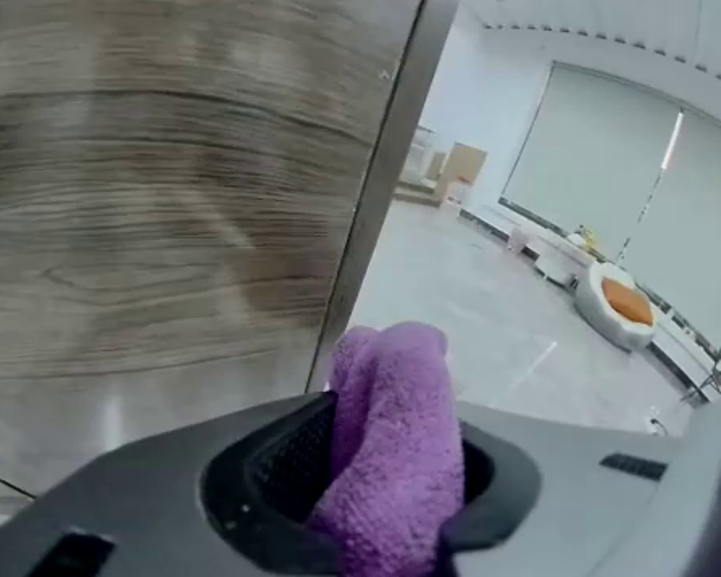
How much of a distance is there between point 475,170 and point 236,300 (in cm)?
390.3

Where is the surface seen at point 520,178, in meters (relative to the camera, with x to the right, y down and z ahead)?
(2.223, -1.517, 2.860)

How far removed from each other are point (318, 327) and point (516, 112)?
4000 mm

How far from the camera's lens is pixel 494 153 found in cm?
293.7

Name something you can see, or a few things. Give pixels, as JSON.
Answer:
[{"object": "purple cloth", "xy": [402, 403]}, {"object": "wooden cabinet door", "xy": [112, 186]}]

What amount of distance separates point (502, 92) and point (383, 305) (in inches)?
145.84

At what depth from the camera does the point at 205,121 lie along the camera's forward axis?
6.0cm

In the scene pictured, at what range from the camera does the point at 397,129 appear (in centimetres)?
9.7

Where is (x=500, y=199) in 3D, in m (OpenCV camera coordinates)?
(2.037, -1.283, 3.135)

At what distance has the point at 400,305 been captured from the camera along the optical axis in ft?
3.492

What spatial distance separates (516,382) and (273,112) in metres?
1.110

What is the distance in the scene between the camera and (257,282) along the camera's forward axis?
108 millimetres

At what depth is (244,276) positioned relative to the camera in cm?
10.3

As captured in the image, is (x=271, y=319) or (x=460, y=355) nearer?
(x=271, y=319)

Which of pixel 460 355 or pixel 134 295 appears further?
pixel 460 355

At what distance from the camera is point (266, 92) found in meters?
0.064

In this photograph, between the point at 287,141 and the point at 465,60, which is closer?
the point at 287,141

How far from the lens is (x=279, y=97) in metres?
0.067
